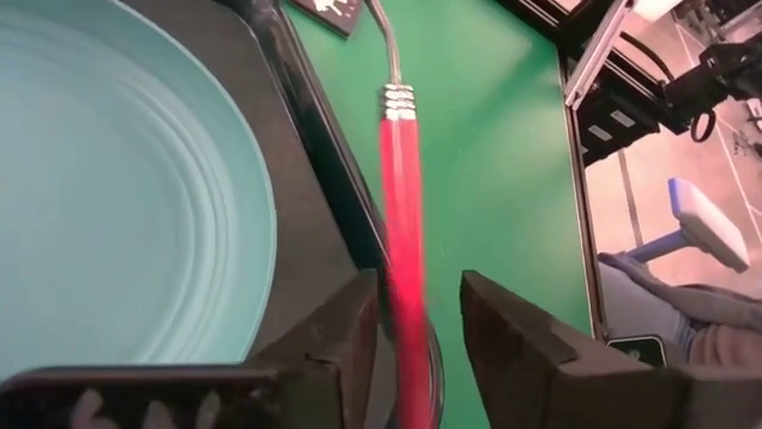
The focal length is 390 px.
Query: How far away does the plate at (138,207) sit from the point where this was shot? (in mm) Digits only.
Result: 190
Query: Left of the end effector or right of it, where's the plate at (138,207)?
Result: left
